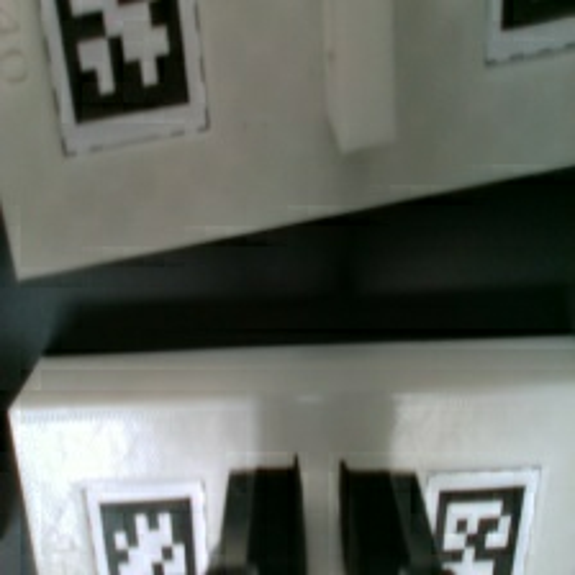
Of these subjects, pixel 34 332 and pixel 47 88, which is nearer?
pixel 47 88

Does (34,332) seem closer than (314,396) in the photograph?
No

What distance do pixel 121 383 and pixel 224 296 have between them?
0.084ft

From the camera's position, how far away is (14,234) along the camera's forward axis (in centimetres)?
7.5

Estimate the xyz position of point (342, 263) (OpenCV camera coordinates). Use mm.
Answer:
(12, -3, 92)

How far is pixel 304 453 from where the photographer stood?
0.248ft

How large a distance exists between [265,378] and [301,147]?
0.081 feet

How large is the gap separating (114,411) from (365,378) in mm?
45

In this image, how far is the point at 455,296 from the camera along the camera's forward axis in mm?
95

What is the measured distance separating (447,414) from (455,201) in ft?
0.096

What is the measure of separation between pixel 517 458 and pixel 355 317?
3.6 centimetres

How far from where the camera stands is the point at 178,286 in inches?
3.62

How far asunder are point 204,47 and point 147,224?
21mm

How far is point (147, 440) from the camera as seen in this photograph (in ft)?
0.244

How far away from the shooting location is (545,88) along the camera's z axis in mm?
73

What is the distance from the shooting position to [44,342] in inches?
3.69

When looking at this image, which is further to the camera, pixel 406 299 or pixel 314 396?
pixel 406 299

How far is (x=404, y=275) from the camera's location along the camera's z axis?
0.093 metres

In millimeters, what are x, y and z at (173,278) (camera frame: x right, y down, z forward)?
(-27, -1, 92)

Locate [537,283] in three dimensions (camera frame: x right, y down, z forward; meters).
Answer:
(0.057, 0.000, 0.095)

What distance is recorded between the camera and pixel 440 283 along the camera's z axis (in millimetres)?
94
